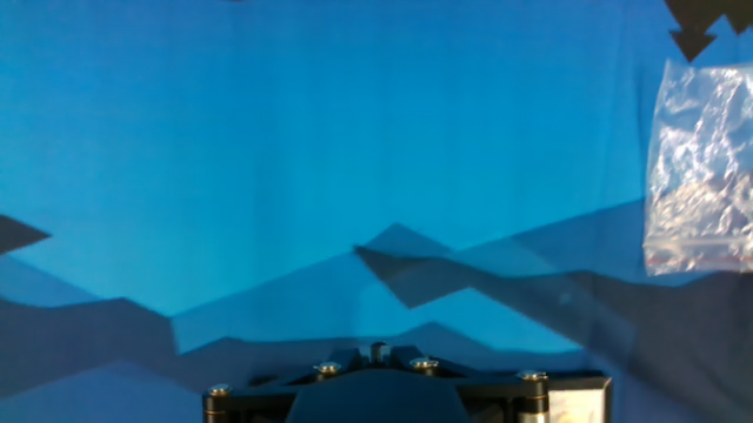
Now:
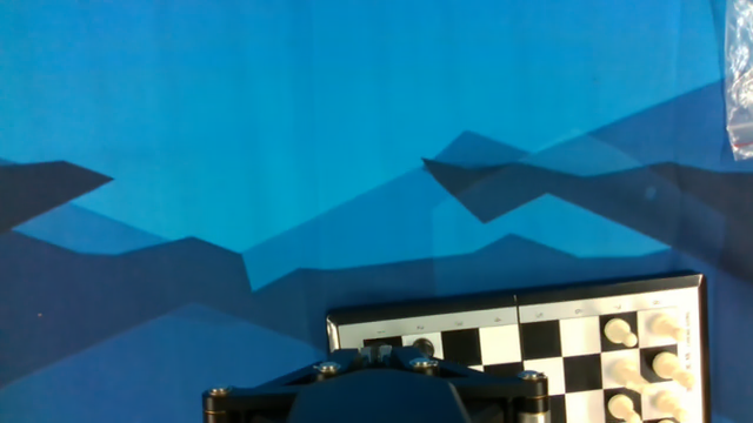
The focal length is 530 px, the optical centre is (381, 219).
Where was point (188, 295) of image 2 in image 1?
[116, 353]
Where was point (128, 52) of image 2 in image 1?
[77, 117]
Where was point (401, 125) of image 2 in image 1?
[336, 211]
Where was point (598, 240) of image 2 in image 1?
[513, 336]
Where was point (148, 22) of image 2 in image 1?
[99, 91]
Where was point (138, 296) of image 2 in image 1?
[67, 349]
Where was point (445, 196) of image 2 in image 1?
[372, 282]
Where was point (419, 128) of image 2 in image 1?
[352, 216]
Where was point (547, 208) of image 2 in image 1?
[469, 301]
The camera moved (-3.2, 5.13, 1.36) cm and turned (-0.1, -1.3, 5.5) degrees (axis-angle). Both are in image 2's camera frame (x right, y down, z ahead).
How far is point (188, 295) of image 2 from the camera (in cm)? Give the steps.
Match in image 1: (116, 353)
Lens distortion: small
Without the rotation = (116, 353) rotated by (0.1, 1.3, -5.5) degrees = (145, 375)
Disparity in y = 375 - 295 = 80 px
Pixels from centre = 375 - 219 = 156 px
Depth = (focal length * move down - pixels from centre * move ahead) / disparity = (530 * 5.13 - 156 * 1.36) / 80 = (2718.9 - 212.16) / 80 = 2506.74 / 80 = 31.3 cm
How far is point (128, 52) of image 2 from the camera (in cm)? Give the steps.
Match in image 1: (77, 117)
Lens distortion: small
Without the rotation = (77, 117) rotated by (0.1, 1.3, -5.5) degrees = (84, 146)
Disparity in y = 146 - 52 = 94 px
Pixels from centre = 146 - 219 = -73 px
Depth = (focal length * move down - pixels from centre * move ahead) / disparity = (530 * 5.13 - (-73) * 1.36) / 94 = (2718.9 - (-99.28)) / 94 = 2818.18 / 94 = 30.0 cm
